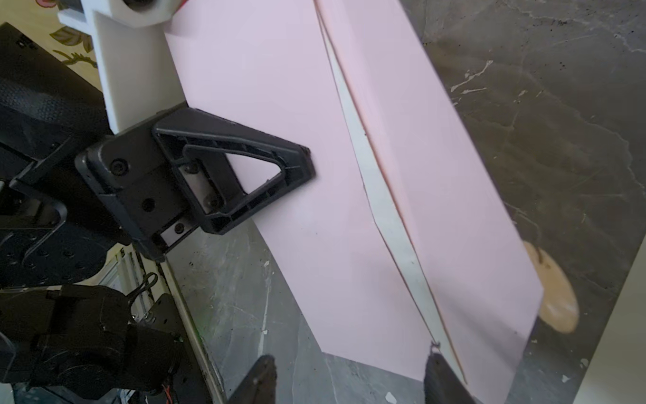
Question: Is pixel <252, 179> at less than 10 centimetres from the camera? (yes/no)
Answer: No.

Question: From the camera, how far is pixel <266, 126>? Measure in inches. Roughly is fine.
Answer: 6 inches.

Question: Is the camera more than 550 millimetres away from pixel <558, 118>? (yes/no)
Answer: No.

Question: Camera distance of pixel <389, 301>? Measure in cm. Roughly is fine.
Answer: 14 centimetres.

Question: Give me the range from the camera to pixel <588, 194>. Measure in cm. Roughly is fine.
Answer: 26 centimetres.

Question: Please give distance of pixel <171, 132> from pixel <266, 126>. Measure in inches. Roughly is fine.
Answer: 2 inches.

